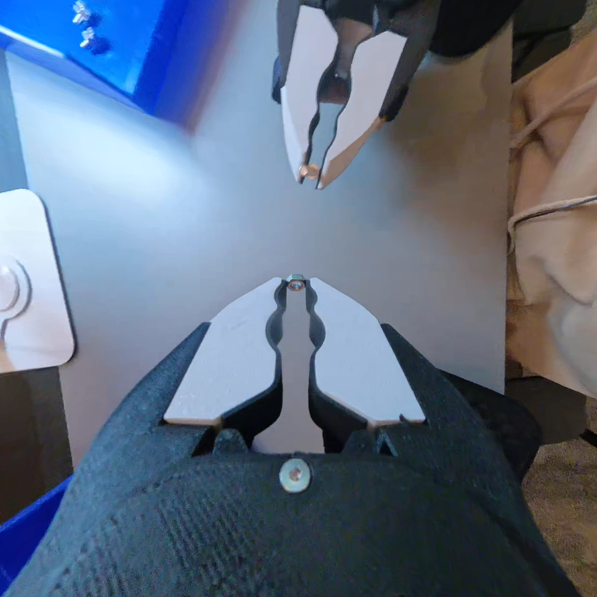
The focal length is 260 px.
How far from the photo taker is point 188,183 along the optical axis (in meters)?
0.305

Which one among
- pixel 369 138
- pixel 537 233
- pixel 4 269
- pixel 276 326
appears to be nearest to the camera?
pixel 276 326

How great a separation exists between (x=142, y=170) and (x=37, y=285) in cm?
20.5

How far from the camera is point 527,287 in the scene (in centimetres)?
27.3

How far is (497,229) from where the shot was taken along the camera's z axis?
27.6 centimetres

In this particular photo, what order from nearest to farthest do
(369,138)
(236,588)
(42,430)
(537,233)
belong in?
1. (236,588)
2. (537,233)
3. (369,138)
4. (42,430)

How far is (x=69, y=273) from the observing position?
0.330 m

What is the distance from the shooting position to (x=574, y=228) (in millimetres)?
219

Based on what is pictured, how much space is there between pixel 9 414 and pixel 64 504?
49.4 cm

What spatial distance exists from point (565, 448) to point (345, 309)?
1.533 meters

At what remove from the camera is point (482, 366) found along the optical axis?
0.292 meters

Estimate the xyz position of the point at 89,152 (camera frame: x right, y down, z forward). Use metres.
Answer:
(-0.254, -0.178, 0.312)

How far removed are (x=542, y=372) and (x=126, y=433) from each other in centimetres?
44.8

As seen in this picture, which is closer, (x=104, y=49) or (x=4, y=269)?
(x=104, y=49)

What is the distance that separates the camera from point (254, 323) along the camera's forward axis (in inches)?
3.74

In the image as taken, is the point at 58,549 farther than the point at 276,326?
No

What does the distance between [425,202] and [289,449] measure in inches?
13.13

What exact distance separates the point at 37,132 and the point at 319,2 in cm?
37.4

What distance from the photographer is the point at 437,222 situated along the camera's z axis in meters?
0.282

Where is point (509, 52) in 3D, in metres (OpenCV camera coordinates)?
(0.211, -0.246, 0.259)

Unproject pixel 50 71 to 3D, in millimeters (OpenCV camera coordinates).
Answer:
(-297, -273, 306)

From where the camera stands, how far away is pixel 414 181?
0.280m

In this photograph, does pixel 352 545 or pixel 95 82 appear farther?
pixel 95 82
